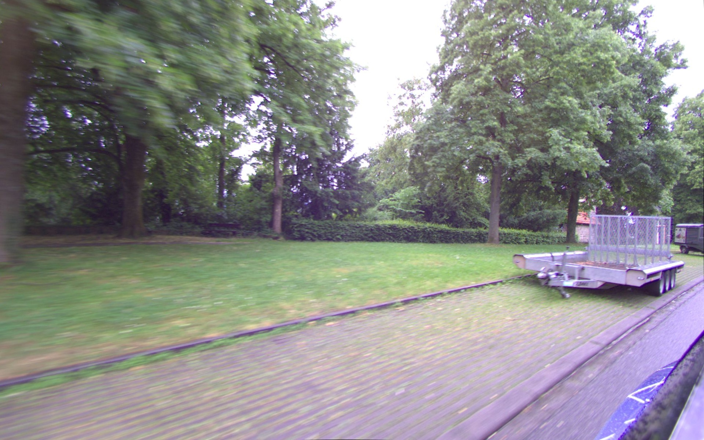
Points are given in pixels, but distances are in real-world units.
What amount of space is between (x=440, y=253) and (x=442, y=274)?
3.53 meters

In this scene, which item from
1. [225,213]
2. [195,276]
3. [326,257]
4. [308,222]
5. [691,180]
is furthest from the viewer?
[691,180]

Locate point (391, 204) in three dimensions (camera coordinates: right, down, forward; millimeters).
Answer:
(3124, -785, 25943)

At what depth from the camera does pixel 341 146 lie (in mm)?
21906

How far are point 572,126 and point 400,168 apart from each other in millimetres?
17781

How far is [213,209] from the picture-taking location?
20.3 m

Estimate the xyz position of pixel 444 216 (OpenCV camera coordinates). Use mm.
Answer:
(7109, 64, 26643)

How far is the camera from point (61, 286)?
197 inches

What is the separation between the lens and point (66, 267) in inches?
228

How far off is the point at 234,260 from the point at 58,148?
12.7 metres

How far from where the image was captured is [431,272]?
7790 millimetres

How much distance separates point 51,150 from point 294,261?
13595 millimetres

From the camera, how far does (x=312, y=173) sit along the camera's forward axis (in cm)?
2009

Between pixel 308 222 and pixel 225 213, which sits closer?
pixel 308 222

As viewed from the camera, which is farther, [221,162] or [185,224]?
[221,162]

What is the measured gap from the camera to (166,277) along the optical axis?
230 inches

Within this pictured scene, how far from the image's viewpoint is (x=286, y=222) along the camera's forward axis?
20.3 metres

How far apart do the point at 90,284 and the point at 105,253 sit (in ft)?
10.2

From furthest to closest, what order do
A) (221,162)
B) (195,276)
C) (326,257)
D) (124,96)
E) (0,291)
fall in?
(221,162) > (326,257) > (195,276) > (0,291) > (124,96)

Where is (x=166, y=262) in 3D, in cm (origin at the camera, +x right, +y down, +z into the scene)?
(-353, 88, 711)

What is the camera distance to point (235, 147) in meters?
23.9

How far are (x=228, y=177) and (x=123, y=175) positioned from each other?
29.5ft
